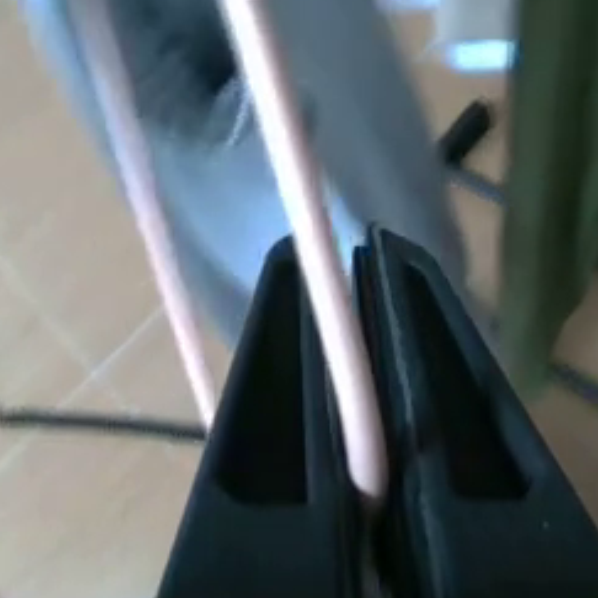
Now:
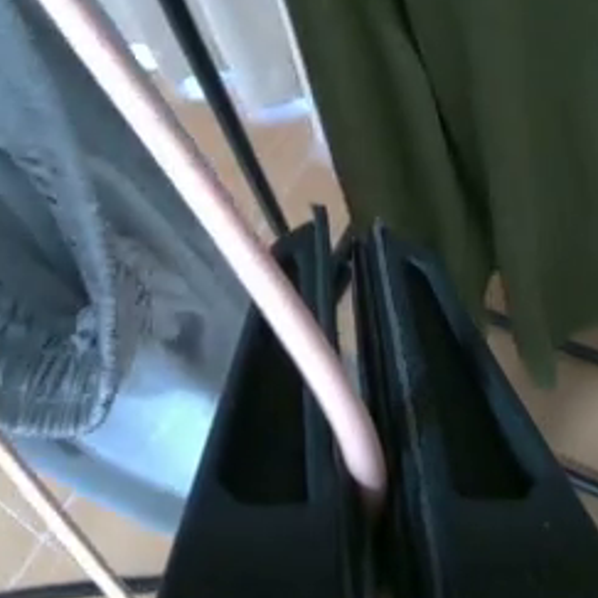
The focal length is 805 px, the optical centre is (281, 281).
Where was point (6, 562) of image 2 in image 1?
[57, 386]
